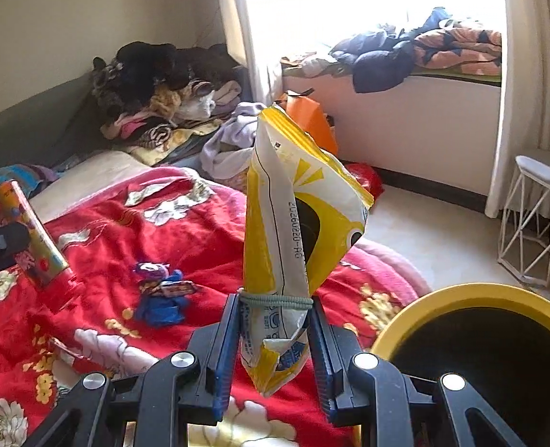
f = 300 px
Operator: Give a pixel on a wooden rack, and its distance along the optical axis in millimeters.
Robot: I can't answer that: there isn't a wooden rack in the photo.
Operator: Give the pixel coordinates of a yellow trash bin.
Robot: [493, 368]
